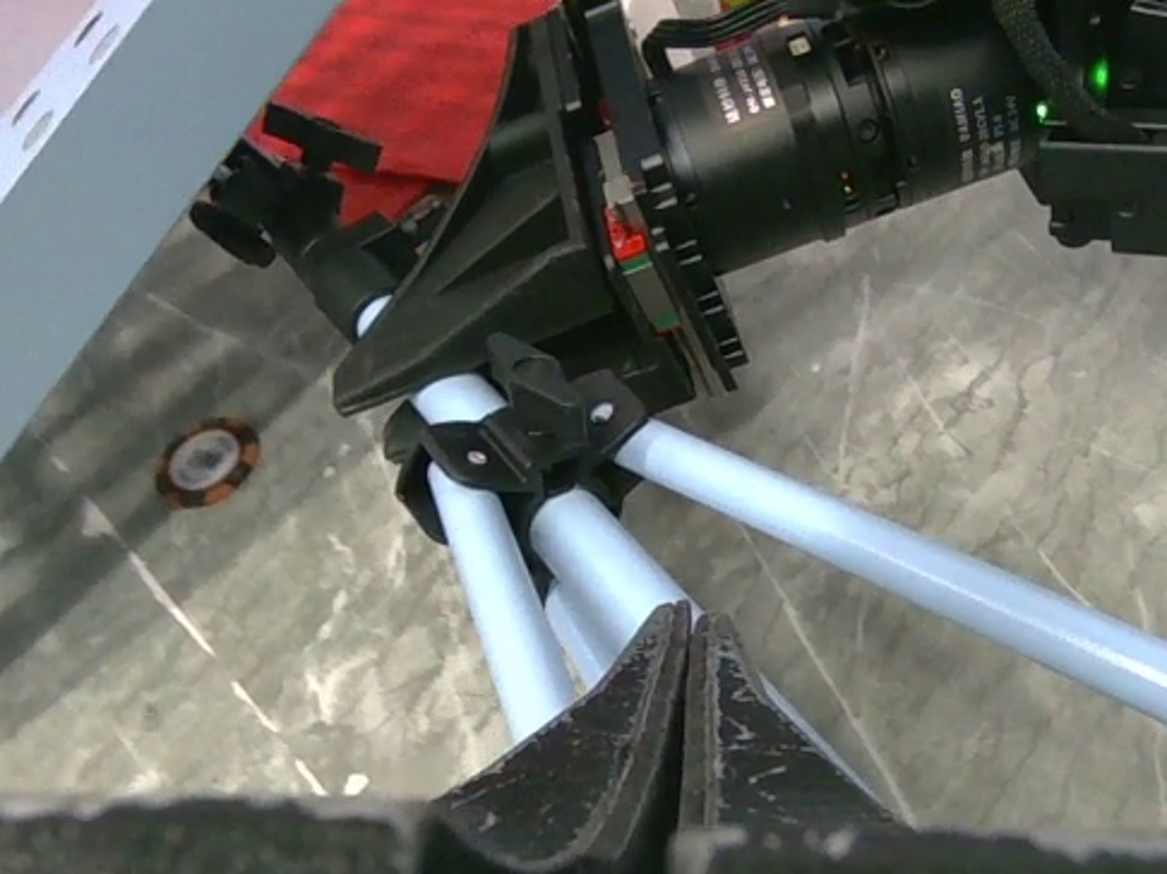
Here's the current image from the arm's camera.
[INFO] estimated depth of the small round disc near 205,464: 15 inches.
